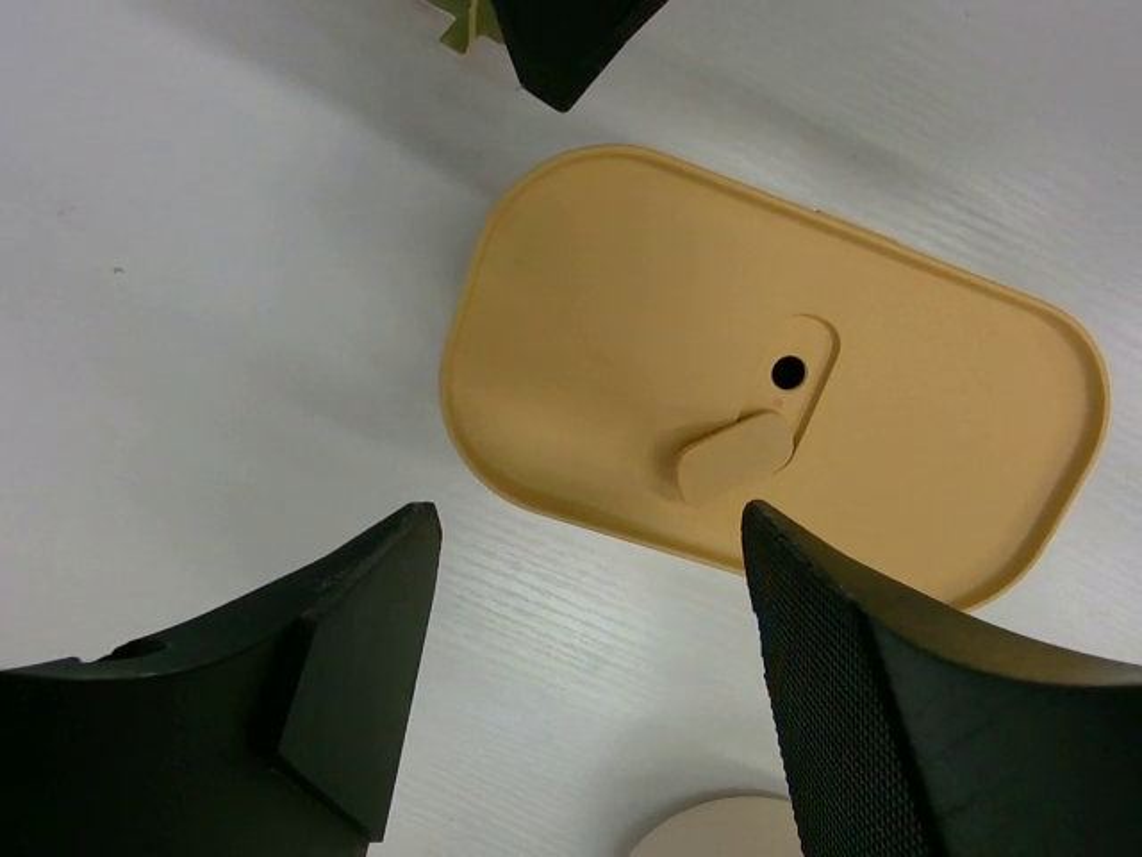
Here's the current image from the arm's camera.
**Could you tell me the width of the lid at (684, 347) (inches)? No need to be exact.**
4 inches

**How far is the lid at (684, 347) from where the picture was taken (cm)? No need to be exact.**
19 centimetres

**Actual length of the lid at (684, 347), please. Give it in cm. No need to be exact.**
19 centimetres

